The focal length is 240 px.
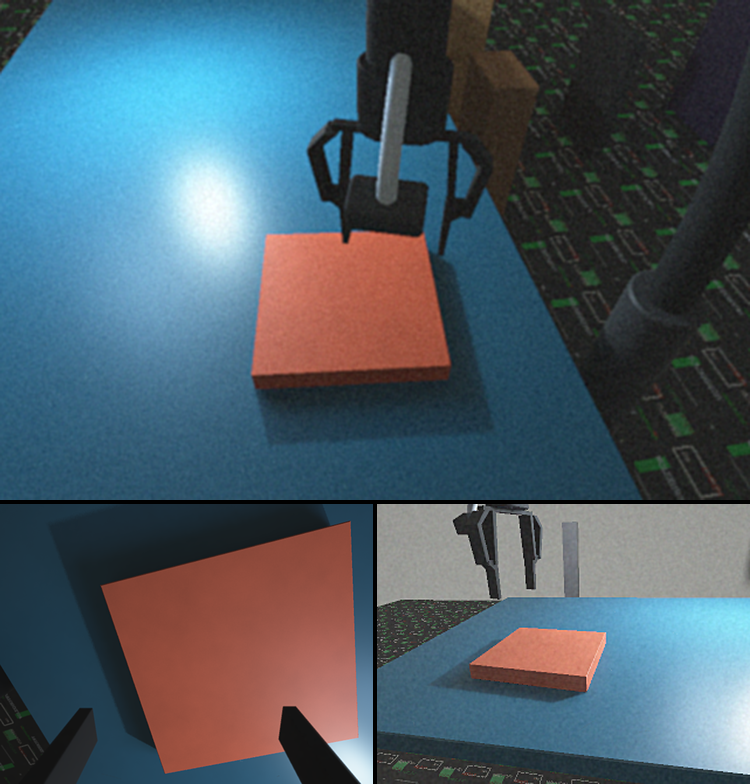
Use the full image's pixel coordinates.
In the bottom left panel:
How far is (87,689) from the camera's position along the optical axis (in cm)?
26.1

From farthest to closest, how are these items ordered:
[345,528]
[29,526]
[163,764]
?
[163,764]
[29,526]
[345,528]

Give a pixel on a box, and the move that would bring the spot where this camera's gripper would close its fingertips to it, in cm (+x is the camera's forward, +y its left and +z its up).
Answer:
(242,647), offset (10.4, -4.9, 3.4)

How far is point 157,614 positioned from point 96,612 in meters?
0.069

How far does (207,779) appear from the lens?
0.972ft

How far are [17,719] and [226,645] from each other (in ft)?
5.011

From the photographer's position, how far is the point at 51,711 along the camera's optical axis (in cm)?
26.9

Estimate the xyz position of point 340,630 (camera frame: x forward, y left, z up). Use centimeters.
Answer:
(20.9, -13.3, 1.2)

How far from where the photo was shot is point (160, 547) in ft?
0.711

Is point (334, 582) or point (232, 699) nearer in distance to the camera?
point (334, 582)

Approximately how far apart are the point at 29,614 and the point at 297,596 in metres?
0.247

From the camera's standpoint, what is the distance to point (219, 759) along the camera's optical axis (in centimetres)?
25.3

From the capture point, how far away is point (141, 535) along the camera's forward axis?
21.4 cm

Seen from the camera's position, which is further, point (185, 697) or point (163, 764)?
point (163, 764)

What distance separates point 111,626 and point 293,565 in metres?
0.172

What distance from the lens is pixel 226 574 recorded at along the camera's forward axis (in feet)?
0.645

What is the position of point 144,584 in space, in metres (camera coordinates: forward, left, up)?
(0.200, 0.034, 0.049)

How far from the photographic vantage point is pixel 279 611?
0.673ft
